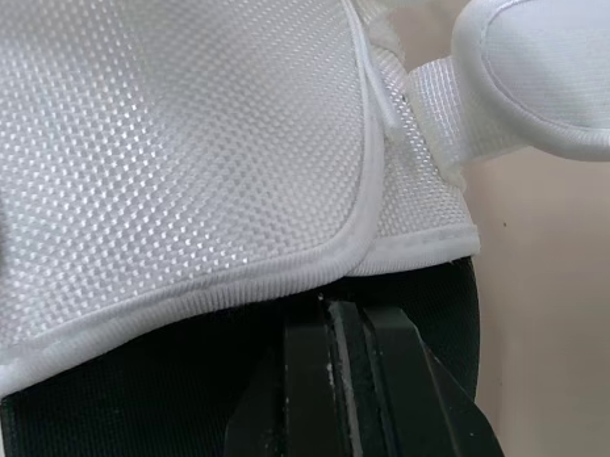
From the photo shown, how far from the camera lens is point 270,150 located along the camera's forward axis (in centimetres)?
8.5

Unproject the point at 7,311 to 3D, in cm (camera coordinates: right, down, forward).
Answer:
(-4.4, 1.2, 7.4)

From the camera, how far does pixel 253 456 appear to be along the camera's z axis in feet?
0.19

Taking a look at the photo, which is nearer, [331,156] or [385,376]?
[385,376]

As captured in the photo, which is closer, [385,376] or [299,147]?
[385,376]

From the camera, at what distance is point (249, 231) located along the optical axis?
7.8cm

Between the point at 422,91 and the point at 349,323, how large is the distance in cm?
5.9

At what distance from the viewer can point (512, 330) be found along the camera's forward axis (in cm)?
13.4

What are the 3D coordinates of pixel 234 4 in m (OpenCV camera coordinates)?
(-0.013, -0.040, 0.094)

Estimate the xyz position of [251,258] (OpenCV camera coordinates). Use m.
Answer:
(-0.008, 0.004, 0.077)

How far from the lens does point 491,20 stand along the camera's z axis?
100 mm

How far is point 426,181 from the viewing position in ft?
0.35

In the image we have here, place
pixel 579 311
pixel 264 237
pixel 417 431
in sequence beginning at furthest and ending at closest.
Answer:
pixel 579 311
pixel 264 237
pixel 417 431

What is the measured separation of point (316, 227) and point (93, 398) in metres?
0.05

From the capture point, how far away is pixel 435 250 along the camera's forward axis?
0.336 ft

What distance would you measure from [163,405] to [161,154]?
0.04 meters

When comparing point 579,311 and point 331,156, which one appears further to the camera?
point 579,311

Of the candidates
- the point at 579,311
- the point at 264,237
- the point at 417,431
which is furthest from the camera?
the point at 579,311

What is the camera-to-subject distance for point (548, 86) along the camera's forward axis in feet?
0.33

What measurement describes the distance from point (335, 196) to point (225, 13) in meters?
0.04

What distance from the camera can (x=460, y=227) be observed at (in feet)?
0.35

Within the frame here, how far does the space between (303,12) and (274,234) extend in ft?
0.17

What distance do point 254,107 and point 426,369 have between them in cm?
5.1
